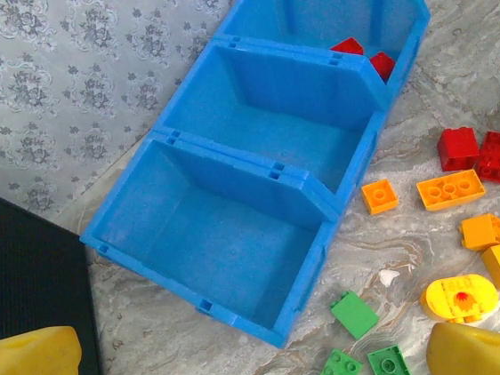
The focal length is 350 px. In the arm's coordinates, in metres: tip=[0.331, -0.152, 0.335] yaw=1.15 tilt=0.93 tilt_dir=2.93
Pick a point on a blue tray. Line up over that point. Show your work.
Blue tray: pixel (225, 223)
Going straight down, the gripper lands at: (332, 374)
Error right in the image ≈ -0.121 m
Error up in the image ≈ 0.186 m
Image right, in the arm's axes = (cos(yaw), sin(yaw)) = (cos(1.15), sin(1.15)) = (0.408, 0.913)
Image up, in the arm's axes = (-sin(yaw), cos(yaw)) = (-0.913, 0.408)
Move = error right × image right + error up × image up = -0.121 × (0.408, 0.913) + 0.186 × (-0.913, 0.408) = (-0.219, -0.035) m
Target = tip + move = (0.331, -0.152) + (-0.219, -0.035) = (0.112, -0.187) m
Length of the move = √((-0.219)² + (-0.035)²) = 0.222 m
Lined up to begin with (within 0.02 m)? 0.222 ≥ 0.02, so no
